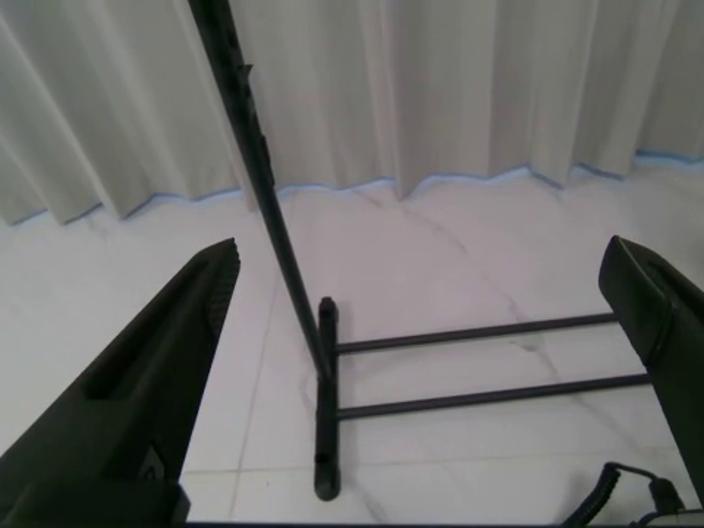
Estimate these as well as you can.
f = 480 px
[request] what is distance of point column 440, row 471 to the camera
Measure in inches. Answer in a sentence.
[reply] Measured from the camera, point column 440, row 471 is 29.5 in away.
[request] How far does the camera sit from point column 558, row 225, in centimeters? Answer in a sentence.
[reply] Along the camera's viewing axis, point column 558, row 225 is 114.6 cm out.
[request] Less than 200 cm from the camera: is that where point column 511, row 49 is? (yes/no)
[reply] yes
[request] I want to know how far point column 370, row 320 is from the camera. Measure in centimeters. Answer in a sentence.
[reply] Seen from the camera, point column 370, row 320 lies at a depth of 100.5 cm.
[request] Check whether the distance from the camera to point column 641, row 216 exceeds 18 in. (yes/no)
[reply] yes
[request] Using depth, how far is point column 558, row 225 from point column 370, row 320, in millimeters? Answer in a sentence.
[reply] A string stretched from point column 558, row 225 to point column 370, row 320 would measure 539 mm.
